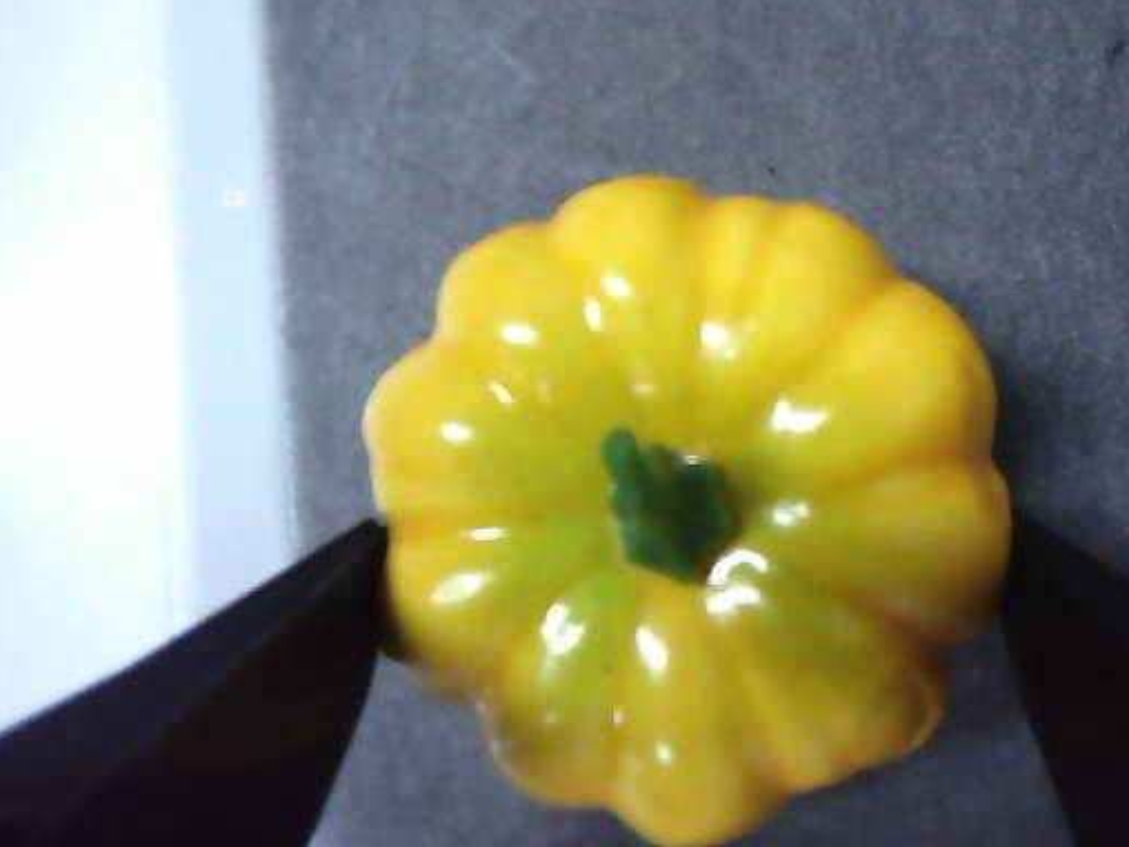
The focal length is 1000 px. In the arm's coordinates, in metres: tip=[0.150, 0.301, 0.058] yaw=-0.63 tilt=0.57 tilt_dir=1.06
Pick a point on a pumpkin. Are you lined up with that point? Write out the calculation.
Pumpkin: at (685, 503)
Spot straight below the gripper: (696, 550)
Error right in the image ≈ 0.000 m
Error up in the image ≈ 0.005 m
Image right, in the arm's axes = (cos(yaw), sin(yaw)) = (cos(-0.63), sin(-0.63)) = (0.808, -0.589)
Image up, in the arm's axes = (-sin(yaw), cos(yaw)) = (0.589, 0.808)
Move = error right × image right + error up × image up = 0.000 × (0.808, -0.589) + 0.005 × (0.589, 0.808) = (0.003, 0.004) m
Target = tip + move = (0.150, 0.301) + (0.003, 0.004) = (0.153, 0.305) m
Distance to move = √(0.003² + 0.004²) = 0.005 m
Lined up (within 0.02 m)? 0.005 < 0.02, so yes
